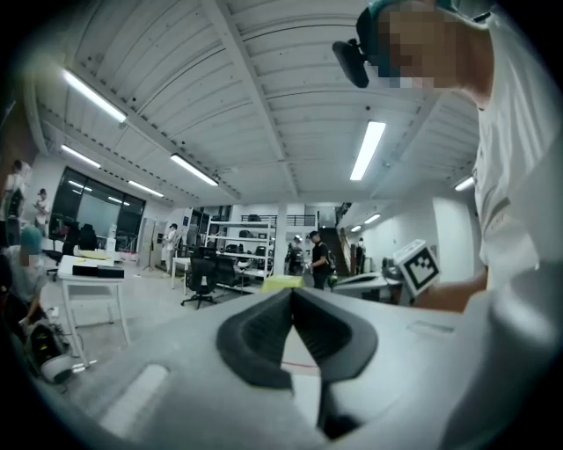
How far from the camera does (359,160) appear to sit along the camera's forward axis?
169.3 cm

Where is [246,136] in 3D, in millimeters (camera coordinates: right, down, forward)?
(-646, -1456, 1931)

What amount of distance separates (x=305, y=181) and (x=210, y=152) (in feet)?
7.43

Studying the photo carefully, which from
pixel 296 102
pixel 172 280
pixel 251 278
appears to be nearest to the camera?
pixel 296 102

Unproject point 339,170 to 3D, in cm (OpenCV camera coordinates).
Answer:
(118.4, -117.7, 266.1)

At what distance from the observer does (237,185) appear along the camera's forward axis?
144.43 inches

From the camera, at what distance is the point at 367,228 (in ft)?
16.98

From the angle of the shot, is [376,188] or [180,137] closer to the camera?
[180,137]

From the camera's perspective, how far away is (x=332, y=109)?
53.17 inches

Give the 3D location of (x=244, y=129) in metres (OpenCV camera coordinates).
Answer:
(-0.640, -1.492, 1.789)

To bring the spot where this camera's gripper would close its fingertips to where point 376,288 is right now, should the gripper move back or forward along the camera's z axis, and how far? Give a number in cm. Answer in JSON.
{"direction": "forward", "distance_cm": 8.5}

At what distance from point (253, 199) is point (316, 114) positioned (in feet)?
9.84

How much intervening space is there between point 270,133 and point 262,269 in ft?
10.71

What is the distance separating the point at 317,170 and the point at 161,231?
564.7cm

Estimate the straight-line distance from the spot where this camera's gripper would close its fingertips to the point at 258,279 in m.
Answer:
3.98

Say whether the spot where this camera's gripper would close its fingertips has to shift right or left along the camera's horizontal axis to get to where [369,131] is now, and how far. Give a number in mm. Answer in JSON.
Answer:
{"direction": "right", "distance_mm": 949}

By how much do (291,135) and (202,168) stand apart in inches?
87.99

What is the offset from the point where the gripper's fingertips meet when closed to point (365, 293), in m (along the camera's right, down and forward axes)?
(0.137, 0.075, 0.094)

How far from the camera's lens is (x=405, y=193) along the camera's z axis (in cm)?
305.3

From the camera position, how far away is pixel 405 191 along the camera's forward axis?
9.694 feet

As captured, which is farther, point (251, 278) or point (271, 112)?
point (251, 278)

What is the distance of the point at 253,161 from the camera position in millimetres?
2599

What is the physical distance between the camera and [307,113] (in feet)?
4.83

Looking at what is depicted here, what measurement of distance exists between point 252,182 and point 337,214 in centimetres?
348.8

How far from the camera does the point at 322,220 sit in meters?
5.12

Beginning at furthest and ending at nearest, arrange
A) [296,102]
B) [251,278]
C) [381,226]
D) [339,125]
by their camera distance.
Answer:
1. [381,226]
2. [251,278]
3. [339,125]
4. [296,102]

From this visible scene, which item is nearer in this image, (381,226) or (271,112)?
(271,112)
